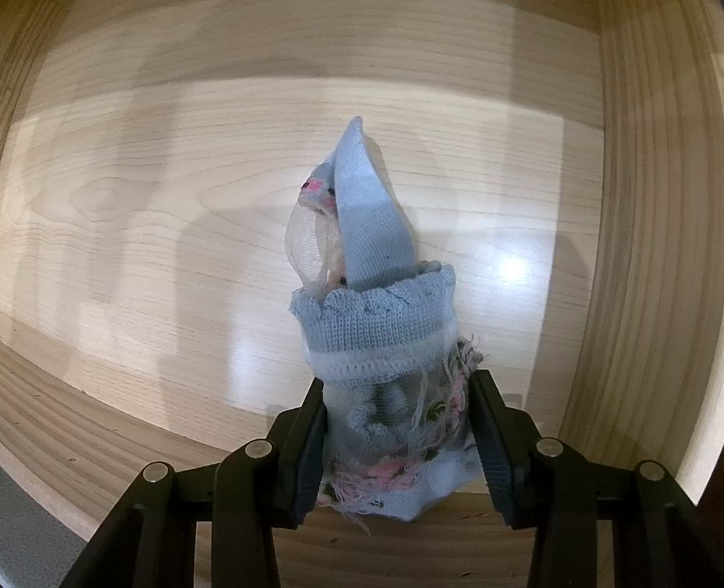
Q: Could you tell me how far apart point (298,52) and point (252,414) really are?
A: 13.6 cm
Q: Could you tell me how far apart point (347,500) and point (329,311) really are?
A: 5.7 cm
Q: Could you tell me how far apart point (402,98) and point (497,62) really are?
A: 3.9 cm
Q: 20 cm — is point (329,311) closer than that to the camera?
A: Yes
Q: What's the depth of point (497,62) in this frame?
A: 10.2 cm
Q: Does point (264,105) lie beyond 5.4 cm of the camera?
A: Yes
